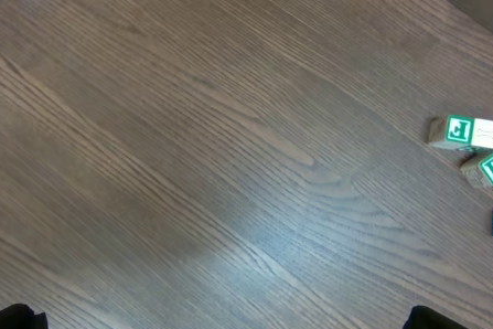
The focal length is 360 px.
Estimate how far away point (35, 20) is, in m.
0.428
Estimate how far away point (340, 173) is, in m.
0.424
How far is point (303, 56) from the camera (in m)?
0.429
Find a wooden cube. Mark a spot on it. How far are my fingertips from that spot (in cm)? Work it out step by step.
Where the fingertips would meet: at (207, 327), depth ≈ 9.5 cm
Wooden cube: at (460, 133), depth ≈ 39.5 cm
Ahead = object depth − fingertip depth = 39.5 − 9.5 = 30.0 cm
Right of the fingertips ≈ 27.8 cm
Down from the fingertips ≈ -10.8 cm
Straight-line distance = √(ahead² + right² + down²) = √(30.0² + 27.8² + (-10.8)²) = 42.3 cm
